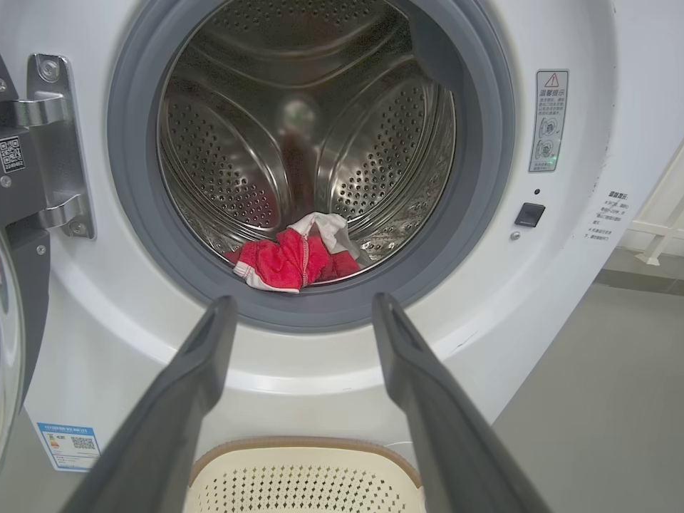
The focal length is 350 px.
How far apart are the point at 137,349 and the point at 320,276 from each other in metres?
0.223

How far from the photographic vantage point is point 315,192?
67.4 centimetres

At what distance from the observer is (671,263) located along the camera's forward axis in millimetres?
1645

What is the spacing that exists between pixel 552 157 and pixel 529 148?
0.026m

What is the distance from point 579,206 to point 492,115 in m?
0.124

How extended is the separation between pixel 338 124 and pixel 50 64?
1.514ft

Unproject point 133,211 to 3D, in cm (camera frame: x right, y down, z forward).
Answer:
(-18.2, -3.9, 28.7)

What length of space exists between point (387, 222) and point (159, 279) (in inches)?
18.43

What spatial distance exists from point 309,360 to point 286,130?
16.45 inches

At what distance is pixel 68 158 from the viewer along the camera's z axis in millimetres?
251

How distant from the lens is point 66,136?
244 millimetres

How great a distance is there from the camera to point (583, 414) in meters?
0.829

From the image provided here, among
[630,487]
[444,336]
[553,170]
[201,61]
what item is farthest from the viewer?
[630,487]

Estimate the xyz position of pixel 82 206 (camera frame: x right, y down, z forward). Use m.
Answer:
(-0.220, -0.043, 0.272)

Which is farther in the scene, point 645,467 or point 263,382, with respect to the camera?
point 645,467

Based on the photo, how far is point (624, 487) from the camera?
0.671 m

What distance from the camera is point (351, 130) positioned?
0.640 meters

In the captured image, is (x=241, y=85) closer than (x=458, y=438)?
No

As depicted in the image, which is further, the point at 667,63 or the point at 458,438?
the point at 667,63

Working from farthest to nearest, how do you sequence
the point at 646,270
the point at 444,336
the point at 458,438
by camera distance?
the point at 646,270 > the point at 444,336 > the point at 458,438

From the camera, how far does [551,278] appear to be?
0.373 metres

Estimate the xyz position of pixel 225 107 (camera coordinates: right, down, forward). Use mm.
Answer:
(-201, -256, 593)

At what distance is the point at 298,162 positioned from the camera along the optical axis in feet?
2.143
